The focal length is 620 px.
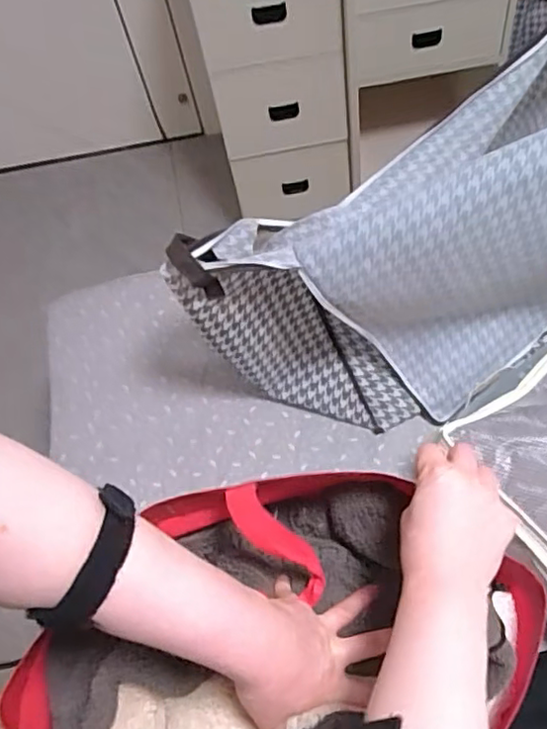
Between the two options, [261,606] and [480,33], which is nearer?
[261,606]

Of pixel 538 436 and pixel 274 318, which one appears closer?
pixel 538 436

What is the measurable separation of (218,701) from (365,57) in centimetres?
155.7

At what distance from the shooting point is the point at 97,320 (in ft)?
3.865

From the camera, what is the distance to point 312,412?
100.1cm

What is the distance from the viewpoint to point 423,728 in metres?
0.297

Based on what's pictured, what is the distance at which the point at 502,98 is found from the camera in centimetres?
84.8

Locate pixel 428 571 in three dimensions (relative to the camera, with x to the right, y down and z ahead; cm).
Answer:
(10.4, 13.9, 39.5)

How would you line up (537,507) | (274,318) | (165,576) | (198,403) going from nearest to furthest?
(165,576), (537,507), (274,318), (198,403)

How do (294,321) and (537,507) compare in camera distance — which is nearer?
(537,507)

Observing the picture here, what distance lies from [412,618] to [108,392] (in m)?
0.801

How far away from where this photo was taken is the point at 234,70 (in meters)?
1.538

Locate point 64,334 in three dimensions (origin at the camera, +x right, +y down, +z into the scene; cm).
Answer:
(-35.8, -4.5, 115.6)

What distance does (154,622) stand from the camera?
35.7 cm

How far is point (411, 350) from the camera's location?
3.121 ft

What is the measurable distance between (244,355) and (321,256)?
0.774 ft

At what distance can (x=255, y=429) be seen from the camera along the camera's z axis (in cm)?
101.2

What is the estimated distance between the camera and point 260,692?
1.314 feet

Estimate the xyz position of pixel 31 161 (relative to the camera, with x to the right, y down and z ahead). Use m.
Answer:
(-0.819, -0.688, 2.343)

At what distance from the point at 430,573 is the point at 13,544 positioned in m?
0.247

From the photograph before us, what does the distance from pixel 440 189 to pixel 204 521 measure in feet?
1.467

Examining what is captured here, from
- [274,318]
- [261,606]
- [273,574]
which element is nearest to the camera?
[261,606]

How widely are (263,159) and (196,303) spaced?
103.6 centimetres
